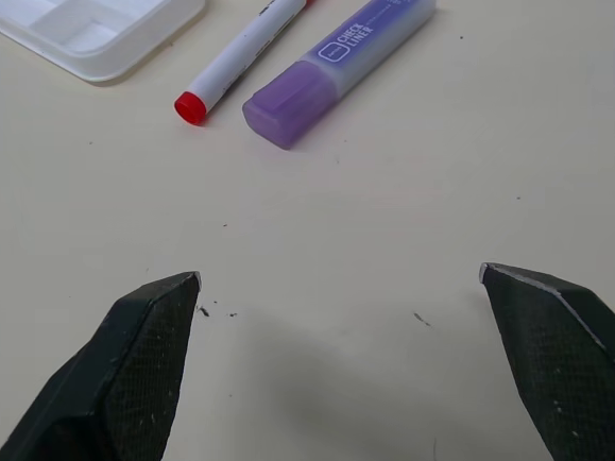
Work out how far the red marker is from the camera's viewpoint. 20.1cm.
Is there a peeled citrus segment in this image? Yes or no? No.
From where this photo was taken, how far away is the purple marker? 18.4cm.
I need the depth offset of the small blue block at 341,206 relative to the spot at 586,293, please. No small blue block in this image.
